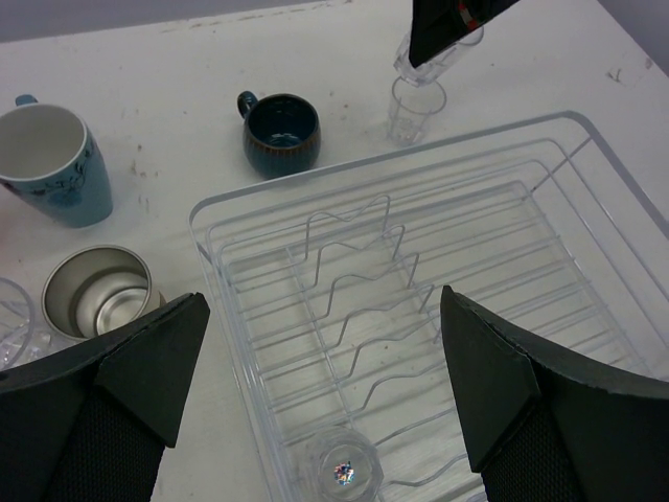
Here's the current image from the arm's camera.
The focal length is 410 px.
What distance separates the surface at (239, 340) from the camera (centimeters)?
38.0 centimeters

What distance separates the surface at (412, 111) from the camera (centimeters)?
45.2 centimeters

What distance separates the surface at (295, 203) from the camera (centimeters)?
44.8 centimeters

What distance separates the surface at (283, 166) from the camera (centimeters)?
43.0 centimeters

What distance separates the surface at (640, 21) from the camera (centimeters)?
69.3 centimeters

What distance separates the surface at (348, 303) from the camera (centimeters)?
41.3 centimeters

